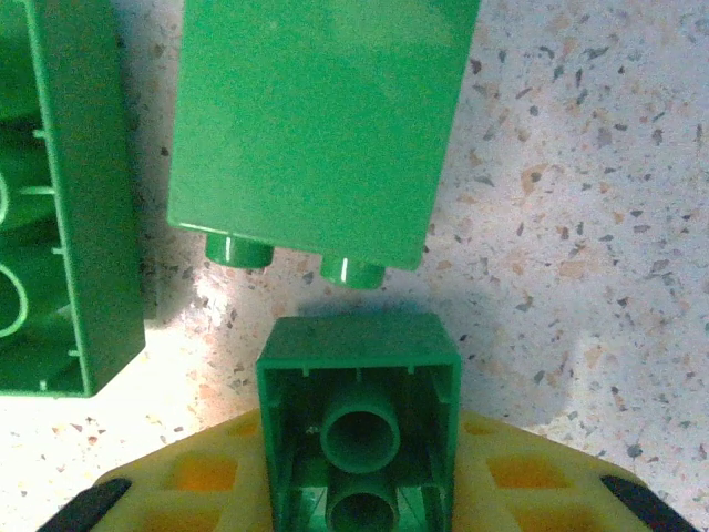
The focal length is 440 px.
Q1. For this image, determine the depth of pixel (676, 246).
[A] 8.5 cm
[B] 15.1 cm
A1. A

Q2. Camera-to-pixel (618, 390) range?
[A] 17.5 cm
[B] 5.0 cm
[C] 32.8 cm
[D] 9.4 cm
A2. D

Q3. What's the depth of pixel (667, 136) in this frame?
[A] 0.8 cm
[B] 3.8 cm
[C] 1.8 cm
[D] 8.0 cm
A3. D

